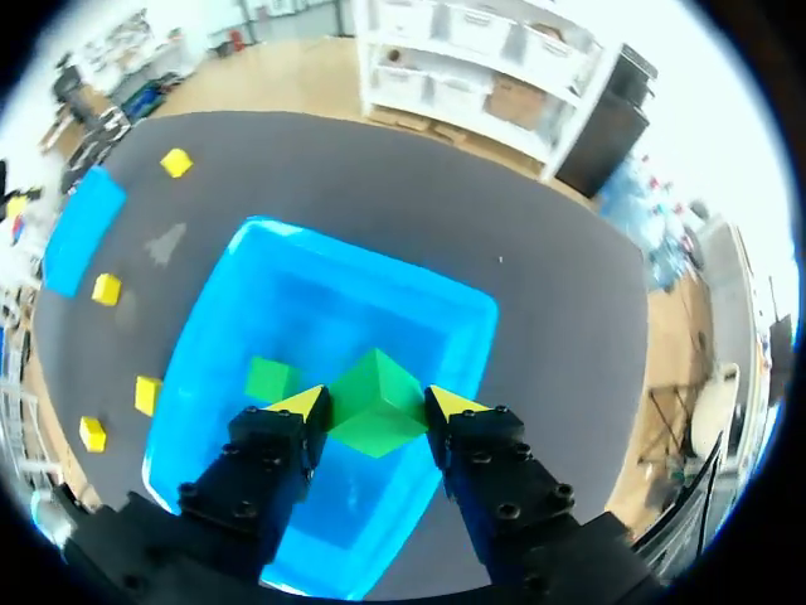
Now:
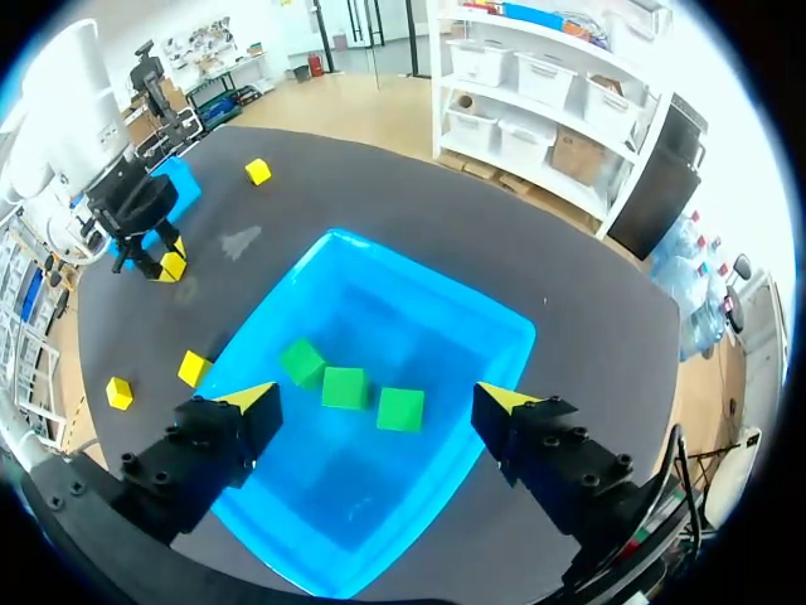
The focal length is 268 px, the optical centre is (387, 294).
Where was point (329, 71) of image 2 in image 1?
[251, 43]
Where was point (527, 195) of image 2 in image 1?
[464, 143]
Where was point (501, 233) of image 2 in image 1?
[443, 190]
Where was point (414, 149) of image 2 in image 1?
[343, 109]
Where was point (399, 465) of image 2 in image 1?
[373, 458]
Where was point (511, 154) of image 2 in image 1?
[446, 103]
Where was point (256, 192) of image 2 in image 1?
[177, 185]
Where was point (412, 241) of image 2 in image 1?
[344, 211]
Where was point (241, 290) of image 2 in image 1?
[175, 299]
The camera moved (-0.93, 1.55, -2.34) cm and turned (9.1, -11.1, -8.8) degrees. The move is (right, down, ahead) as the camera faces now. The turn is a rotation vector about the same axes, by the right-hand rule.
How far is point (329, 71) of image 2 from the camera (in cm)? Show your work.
In image 1: (251, 43)
Lens distortion: too large to triangulate
Depth: about 288.4 cm
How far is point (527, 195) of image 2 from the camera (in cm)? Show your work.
In image 1: (464, 143)
Lens distortion: too large to triangulate
Depth: about 125.9 cm
